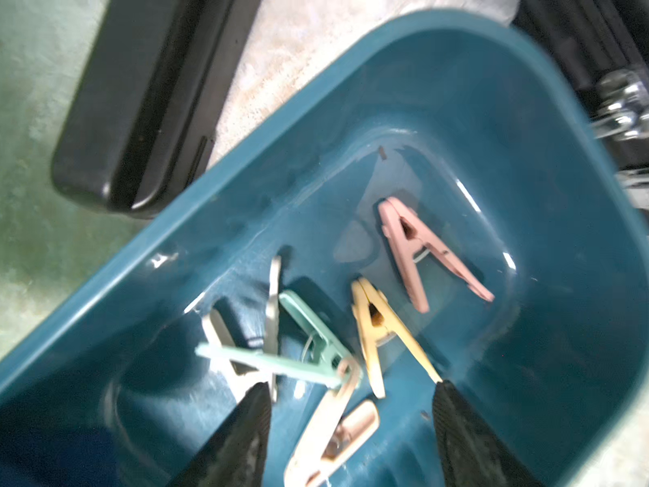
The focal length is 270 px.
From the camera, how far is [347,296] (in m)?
0.154

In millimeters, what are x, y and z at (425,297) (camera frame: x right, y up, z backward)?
(61, -30, -159)

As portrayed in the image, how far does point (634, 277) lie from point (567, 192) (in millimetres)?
42

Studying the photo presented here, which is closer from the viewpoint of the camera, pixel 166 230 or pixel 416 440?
pixel 166 230

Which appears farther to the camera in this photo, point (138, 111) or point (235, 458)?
point (138, 111)

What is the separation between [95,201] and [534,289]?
21.5 centimetres

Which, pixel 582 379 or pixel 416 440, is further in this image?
pixel 416 440

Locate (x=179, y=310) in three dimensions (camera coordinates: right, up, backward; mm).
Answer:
(-70, -31, -141)

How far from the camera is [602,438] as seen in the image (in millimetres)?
102

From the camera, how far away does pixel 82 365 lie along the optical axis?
11.4 centimetres

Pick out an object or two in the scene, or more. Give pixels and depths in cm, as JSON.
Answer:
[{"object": "clothespins", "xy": [376, 333], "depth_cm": 14.4}, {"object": "blurred peach pin", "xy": [334, 429], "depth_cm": 15.2}]

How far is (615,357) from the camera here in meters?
0.111

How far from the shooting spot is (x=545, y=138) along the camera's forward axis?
0.107m

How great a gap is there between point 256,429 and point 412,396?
0.105 metres

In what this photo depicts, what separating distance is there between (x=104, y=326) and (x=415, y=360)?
14.8 cm

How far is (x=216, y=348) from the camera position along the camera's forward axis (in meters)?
0.138

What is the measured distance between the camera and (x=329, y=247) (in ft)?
0.497

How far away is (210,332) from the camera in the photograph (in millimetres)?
140
